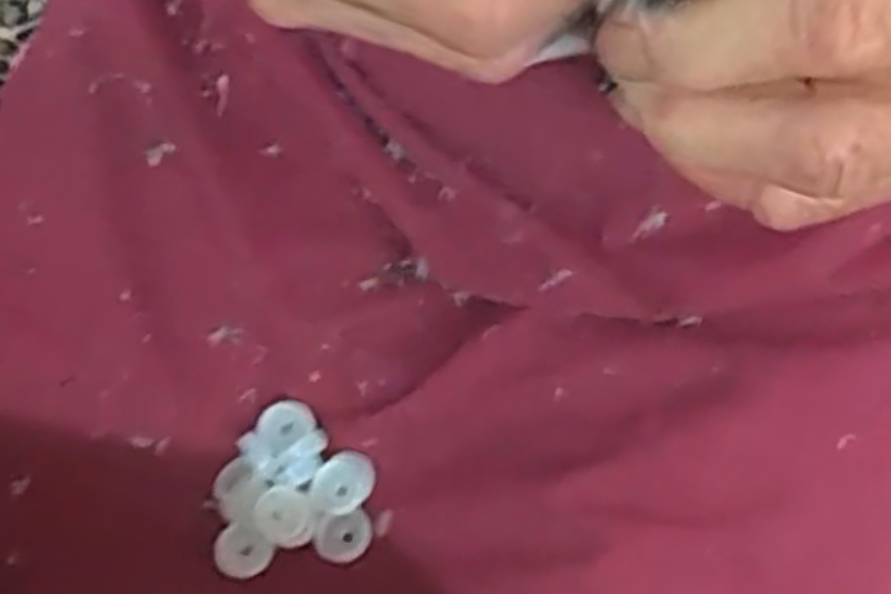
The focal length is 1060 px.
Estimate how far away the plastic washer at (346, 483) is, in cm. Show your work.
Edge pixels: (310, 484), (374, 484)
Physical size ≈ 2.1 cm
Size in pixels = 374 − 310 = 64 px
Distance from the camera = focal length × physical size / size in pixels = 1060 × 2.1 / 64 = 34.8 cm
